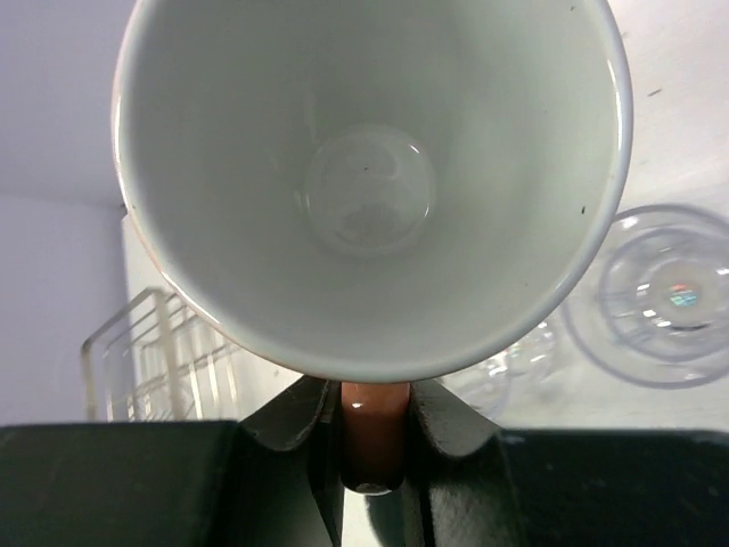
From this vantage point, how far off is point (360, 146)?
5.2 inches.

What's the distance from my viewpoint to point (590, 397)?
11.9 inches.

Is point (66, 150) more distant from the camera than 10 inches?
Yes.

